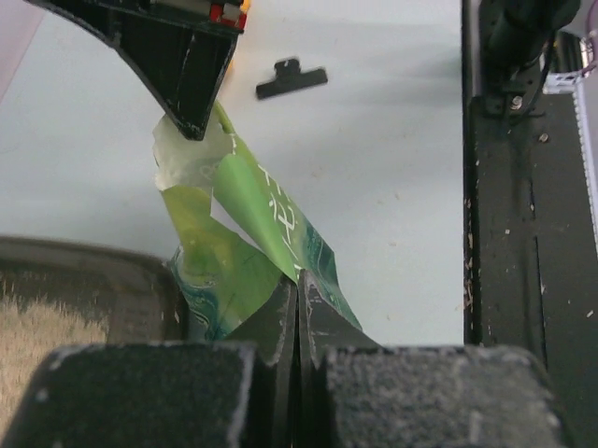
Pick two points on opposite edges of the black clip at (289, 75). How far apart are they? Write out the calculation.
Real span ≈ 4.7 cm
Opposite edges: (285, 59), (293, 91)
Span in pixels = √((293 - 285)² + (91 - 59)²) = 33 px
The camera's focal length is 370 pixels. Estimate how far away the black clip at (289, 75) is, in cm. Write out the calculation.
Depth = focal length × real span / span in pixels = 370 × 4.7 / 33 = 52.7 cm
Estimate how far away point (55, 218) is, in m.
0.485
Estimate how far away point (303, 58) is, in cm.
52.9
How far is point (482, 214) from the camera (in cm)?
41.7
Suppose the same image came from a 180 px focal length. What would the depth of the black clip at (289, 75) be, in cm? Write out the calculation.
Depth = focal length × real span / span in pixels = 180 × 4.7 / 33 = 25.6 cm
